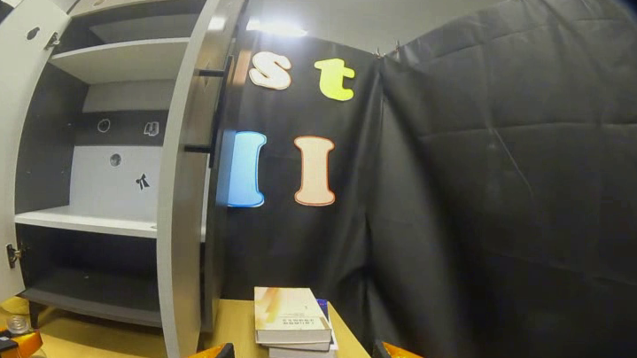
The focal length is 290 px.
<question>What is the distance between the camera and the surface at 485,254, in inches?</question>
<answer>About 26.3 inches</answer>
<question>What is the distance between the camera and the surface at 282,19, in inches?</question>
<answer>About 52.3 inches</answer>
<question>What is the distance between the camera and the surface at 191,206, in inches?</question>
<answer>About 14.1 inches</answer>
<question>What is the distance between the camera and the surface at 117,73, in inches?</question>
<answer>About 24.1 inches</answer>
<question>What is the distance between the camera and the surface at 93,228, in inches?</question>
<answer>About 16.8 inches</answer>
